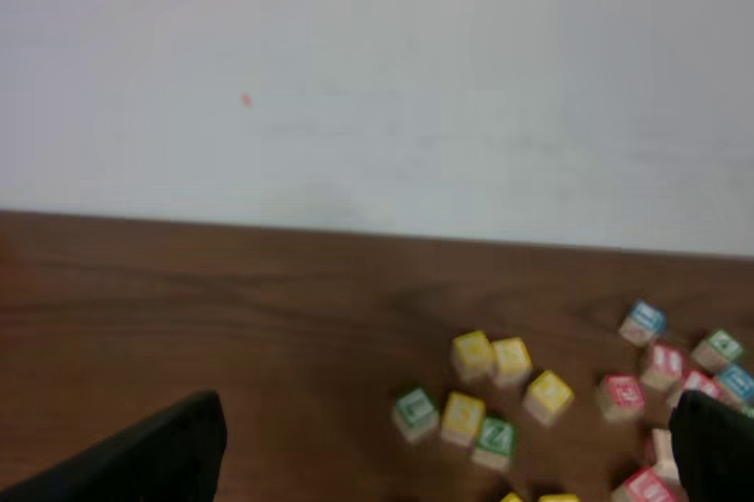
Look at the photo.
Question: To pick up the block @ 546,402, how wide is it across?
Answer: about 37 mm

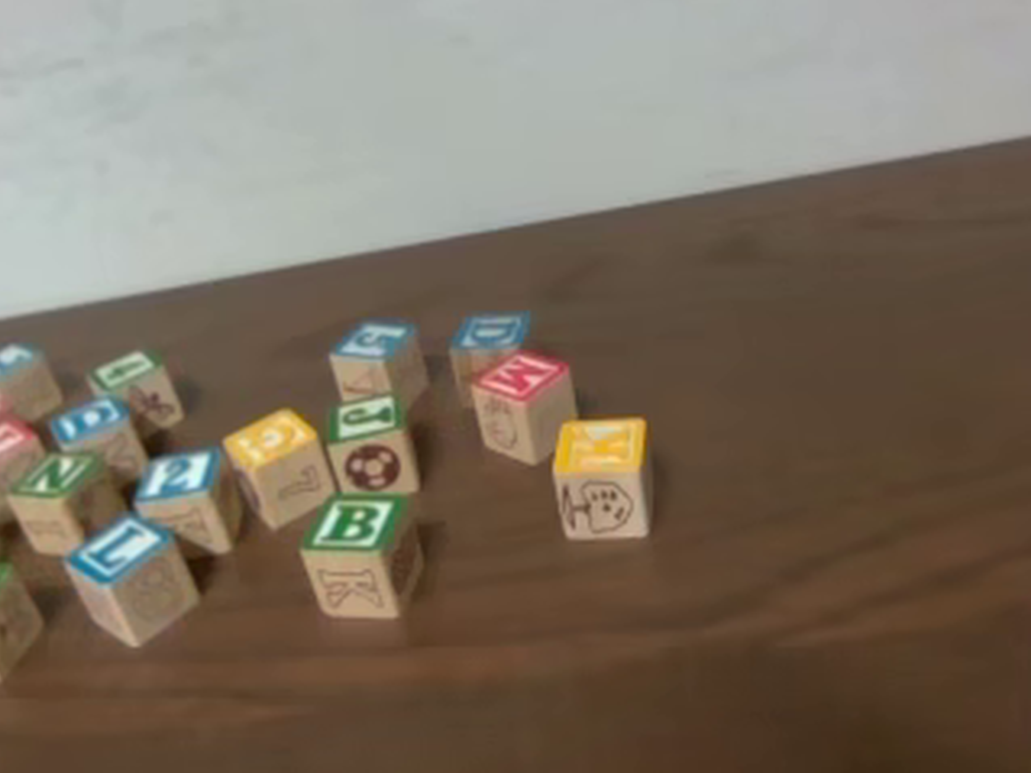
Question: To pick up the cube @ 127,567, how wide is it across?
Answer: about 37 mm

